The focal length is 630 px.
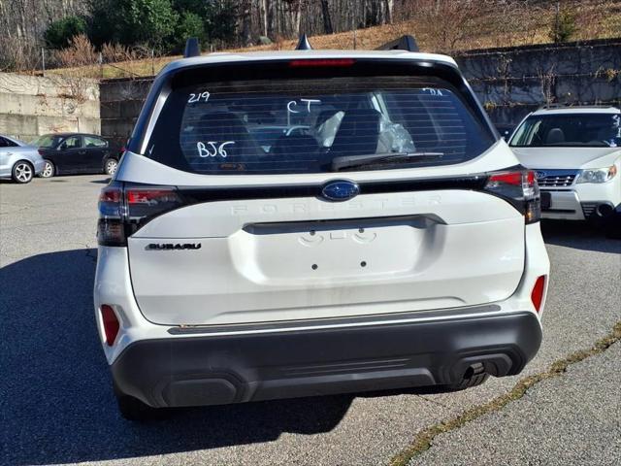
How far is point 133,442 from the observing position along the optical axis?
3361mm

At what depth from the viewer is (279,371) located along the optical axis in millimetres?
2758

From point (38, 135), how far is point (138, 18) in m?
10.3

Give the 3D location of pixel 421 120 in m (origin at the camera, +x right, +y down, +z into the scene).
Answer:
(0.55, -0.55, 3.09)

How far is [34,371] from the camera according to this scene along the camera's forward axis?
4.30 meters

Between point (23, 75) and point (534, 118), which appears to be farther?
point (23, 75)

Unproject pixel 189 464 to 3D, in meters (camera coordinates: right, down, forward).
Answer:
(-0.61, 1.17, 3.15)

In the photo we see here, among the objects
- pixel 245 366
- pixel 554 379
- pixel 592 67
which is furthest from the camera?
pixel 592 67

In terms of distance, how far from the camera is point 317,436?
3.41 m

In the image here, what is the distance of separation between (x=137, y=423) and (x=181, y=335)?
3.69 ft

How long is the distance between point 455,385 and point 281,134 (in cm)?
155

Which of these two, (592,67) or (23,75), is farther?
(23,75)

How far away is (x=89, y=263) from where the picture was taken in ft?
24.2

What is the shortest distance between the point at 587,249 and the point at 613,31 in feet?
41.1

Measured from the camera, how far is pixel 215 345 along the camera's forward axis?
271cm

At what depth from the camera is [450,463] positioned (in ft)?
10.1

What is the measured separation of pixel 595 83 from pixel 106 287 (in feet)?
54.1

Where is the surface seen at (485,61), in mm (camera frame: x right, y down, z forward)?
(5147, -5033, 18375)

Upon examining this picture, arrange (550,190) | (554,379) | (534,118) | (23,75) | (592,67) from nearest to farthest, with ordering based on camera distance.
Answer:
(554,379) < (550,190) < (534,118) < (592,67) < (23,75)

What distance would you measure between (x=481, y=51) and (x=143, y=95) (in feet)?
45.2

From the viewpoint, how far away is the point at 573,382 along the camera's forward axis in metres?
3.97

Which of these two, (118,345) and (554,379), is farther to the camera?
(554,379)

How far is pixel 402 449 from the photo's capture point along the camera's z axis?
3230mm
